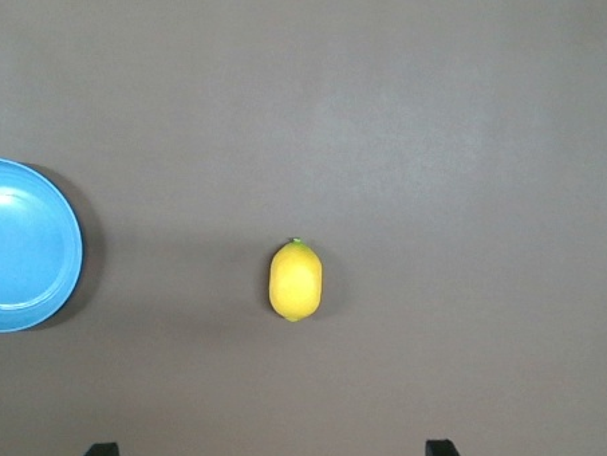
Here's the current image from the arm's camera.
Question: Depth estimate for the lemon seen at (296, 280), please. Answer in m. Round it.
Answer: about 0.56 meters

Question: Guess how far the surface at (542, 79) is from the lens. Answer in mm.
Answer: about 606 millimeters

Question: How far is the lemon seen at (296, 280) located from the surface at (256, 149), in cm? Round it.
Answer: about 16 centimeters

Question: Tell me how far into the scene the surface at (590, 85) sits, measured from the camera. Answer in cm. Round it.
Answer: about 61 centimeters

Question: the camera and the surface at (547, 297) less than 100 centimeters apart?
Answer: yes

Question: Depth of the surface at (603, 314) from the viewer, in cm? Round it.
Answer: about 63 centimeters

